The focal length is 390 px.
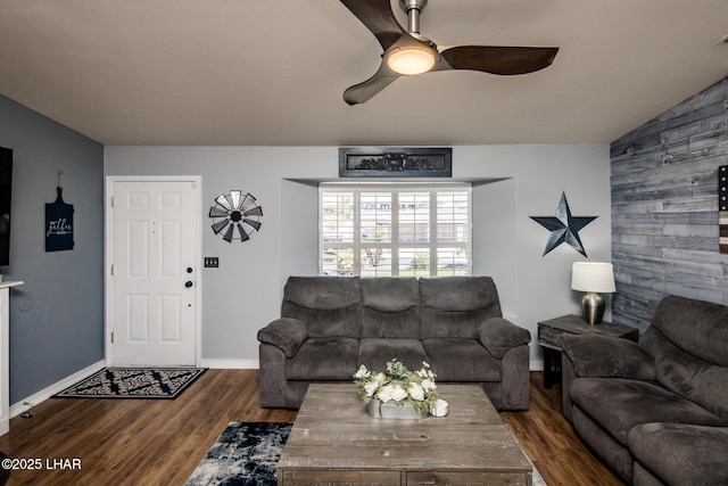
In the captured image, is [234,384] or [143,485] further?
[234,384]

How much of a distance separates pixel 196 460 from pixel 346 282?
1.93m

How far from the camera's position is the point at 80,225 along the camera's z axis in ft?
12.3

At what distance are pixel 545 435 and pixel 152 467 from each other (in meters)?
2.60

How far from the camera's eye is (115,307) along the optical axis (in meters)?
4.15

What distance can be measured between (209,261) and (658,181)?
4257mm

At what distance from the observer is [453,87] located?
2.88m

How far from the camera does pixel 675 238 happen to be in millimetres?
3113

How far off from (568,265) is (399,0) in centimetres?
327

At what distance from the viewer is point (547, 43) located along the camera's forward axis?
7.48 ft

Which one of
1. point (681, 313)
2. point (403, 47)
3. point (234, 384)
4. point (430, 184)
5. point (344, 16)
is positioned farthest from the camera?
point (430, 184)

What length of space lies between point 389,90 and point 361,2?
1.59 meters

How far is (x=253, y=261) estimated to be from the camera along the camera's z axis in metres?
4.14

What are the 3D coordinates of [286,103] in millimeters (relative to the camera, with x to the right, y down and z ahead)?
(-630, -1132, 3146)

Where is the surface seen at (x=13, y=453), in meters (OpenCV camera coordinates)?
(-2.25, 1.35, 2.50)

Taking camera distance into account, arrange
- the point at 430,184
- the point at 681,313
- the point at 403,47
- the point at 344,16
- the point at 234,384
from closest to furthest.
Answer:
1. the point at 403,47
2. the point at 344,16
3. the point at 681,313
4. the point at 234,384
5. the point at 430,184

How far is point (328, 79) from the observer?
276 centimetres

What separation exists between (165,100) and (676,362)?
415cm

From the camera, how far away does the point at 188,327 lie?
13.6ft

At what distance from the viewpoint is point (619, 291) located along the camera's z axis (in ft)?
12.6

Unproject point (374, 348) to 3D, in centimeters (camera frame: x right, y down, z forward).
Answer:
(9, 88, 323)

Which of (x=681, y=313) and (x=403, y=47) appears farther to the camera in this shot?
(x=681, y=313)
